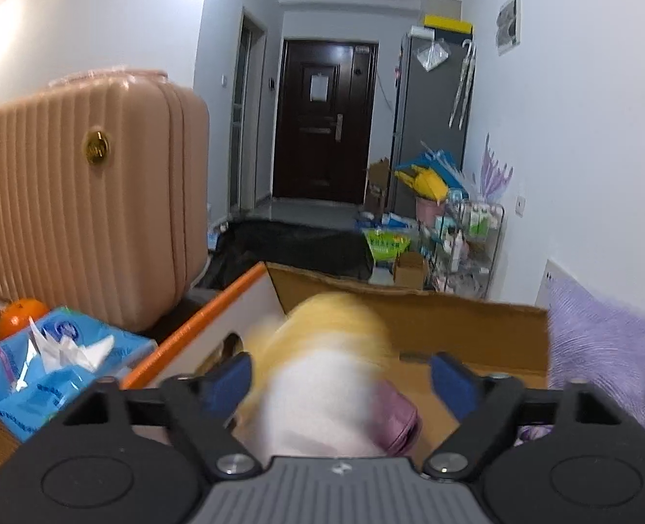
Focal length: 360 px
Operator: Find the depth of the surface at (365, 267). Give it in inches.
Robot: 41.1
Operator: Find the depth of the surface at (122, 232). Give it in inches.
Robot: 10.2
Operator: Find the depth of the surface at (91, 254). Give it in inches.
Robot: 10.6
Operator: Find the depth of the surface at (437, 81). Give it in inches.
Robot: 95.0
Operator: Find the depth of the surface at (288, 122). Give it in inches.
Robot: 168.7
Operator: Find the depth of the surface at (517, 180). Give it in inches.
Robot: 61.2
